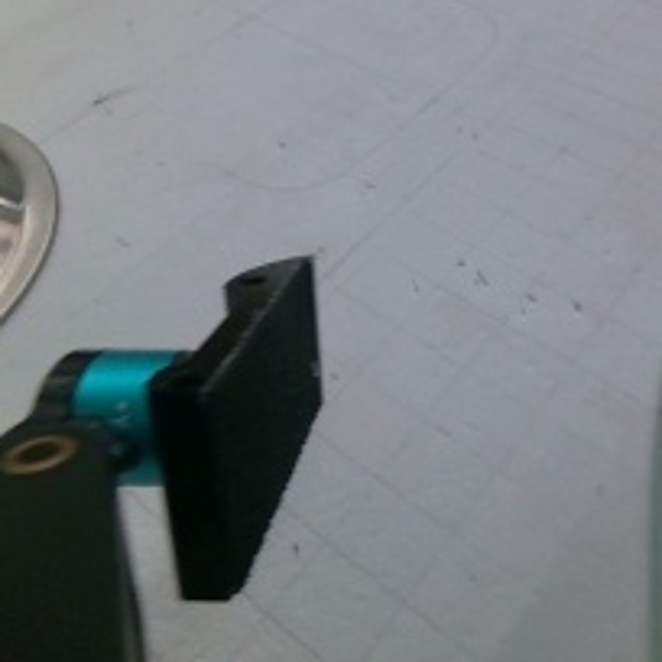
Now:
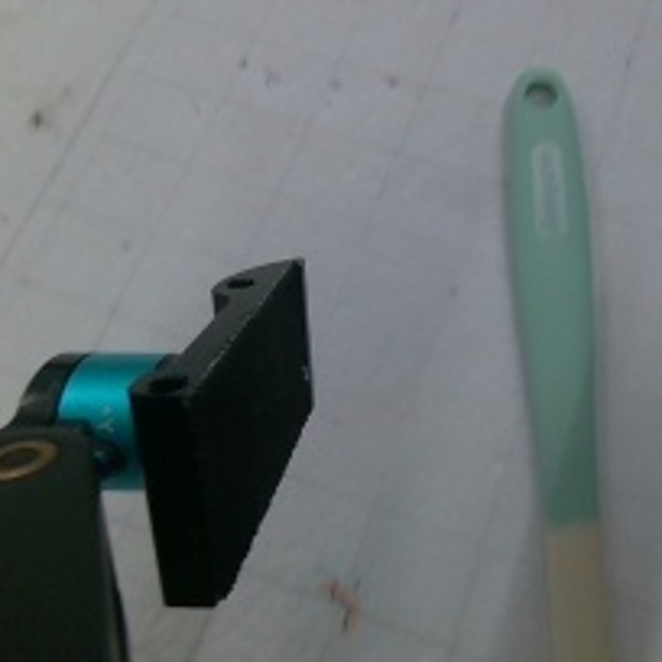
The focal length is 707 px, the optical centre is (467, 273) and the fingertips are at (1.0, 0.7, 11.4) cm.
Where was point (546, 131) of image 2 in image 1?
out of view
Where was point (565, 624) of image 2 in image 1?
out of view
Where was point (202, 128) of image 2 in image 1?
[417, 303]
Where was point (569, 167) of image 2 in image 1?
out of view
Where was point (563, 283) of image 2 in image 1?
out of view
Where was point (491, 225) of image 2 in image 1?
[643, 443]
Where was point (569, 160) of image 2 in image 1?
out of view
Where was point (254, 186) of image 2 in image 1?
[448, 358]
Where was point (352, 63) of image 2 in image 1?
[547, 284]
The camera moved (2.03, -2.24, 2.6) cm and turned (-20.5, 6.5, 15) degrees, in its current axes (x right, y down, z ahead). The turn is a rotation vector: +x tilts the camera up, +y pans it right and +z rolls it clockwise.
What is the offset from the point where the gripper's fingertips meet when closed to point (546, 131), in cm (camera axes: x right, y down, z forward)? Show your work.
In image 1: out of view, so can't triangulate
Depth: about 16.8 cm
Right of the camera = (x - centre x) * depth / focal length = (546 - 467) * 16.8 / 707 = 1.9 cm
Down from the camera = (y - centre y) * depth / focal length = (131 - 273) * 16.8 / 707 = -3.4 cm
Offset = (right, down, depth) - fingertips = (1.9, -3.4, 16.8) - (1.0, 0.7, 11.4) = (0.9, -4.1, 5.4) cm
If I closed now, would that point be between the fingertips? no
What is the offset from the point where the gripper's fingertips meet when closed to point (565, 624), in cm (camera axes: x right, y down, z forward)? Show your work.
In image 1: out of view, so can't triangulate
Depth: about 13.6 cm
Right of the camera = (x - centre x) * depth / focal length = (565 - 467) * 13.6 / 707 = 1.9 cm
Down from the camera = (y - centre y) * depth / focal length = (624 - 273) * 13.6 / 707 = 6.8 cm
Offset = (right, down, depth) - fingertips = (1.9, 6.8, 13.6) - (1.0, 0.7, 11.4) = (0.9, 6.1, 2.2) cm
If I closed now, would that point be between the fingertips? no
